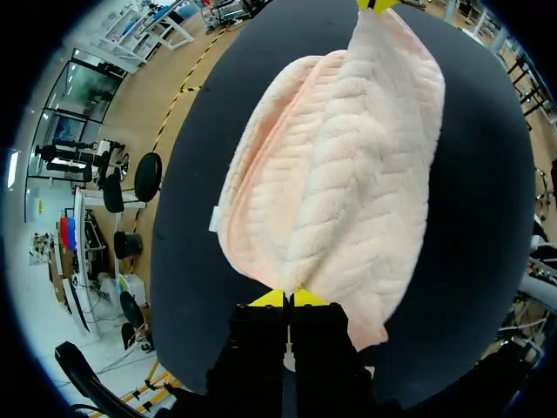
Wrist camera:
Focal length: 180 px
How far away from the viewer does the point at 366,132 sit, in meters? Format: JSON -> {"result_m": 0.112}
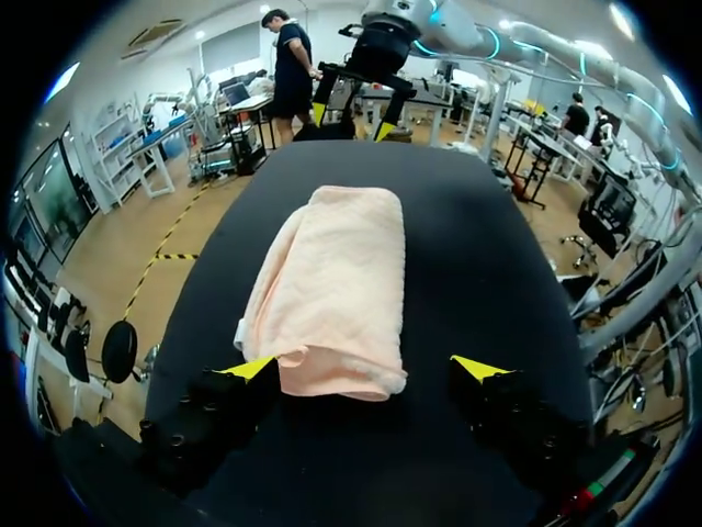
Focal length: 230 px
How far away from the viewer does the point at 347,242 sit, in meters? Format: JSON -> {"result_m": 0.311}
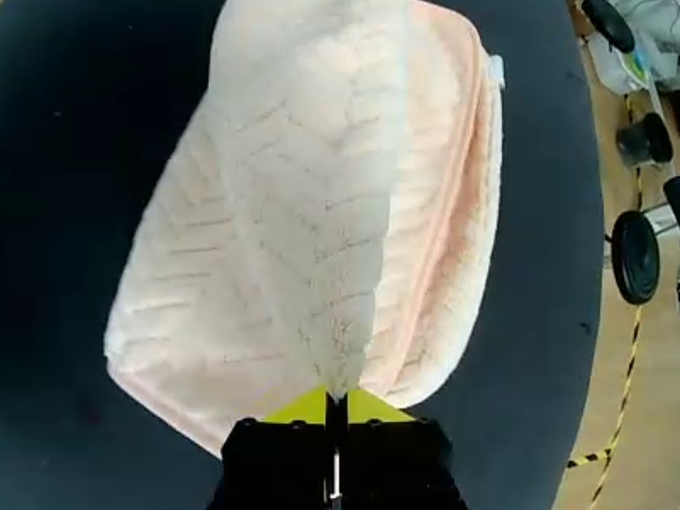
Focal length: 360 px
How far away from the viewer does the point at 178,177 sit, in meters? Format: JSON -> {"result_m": 0.190}
